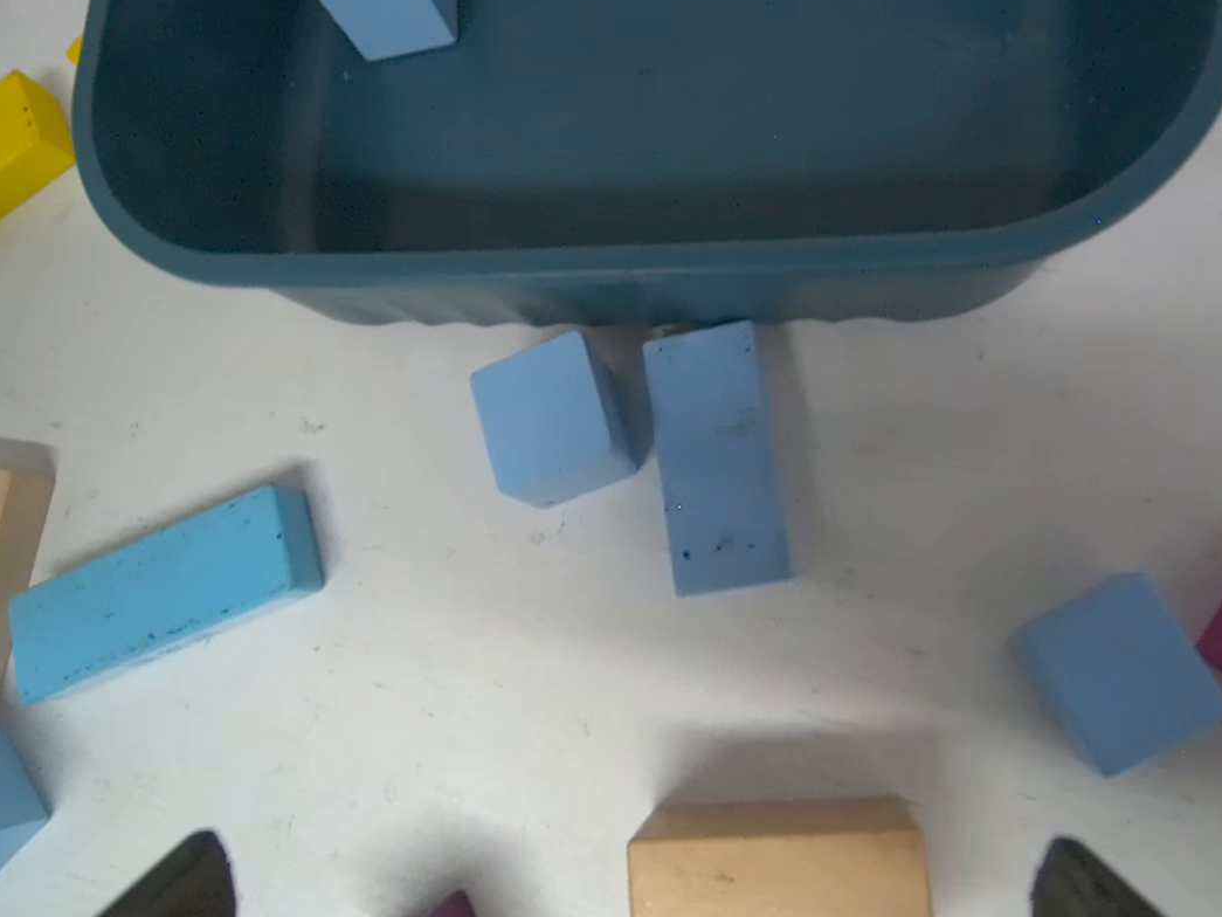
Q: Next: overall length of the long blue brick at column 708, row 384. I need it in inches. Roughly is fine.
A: 2
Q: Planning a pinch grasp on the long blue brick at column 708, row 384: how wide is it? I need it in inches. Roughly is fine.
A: 1
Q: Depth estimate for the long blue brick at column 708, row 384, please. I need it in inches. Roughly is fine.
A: 8
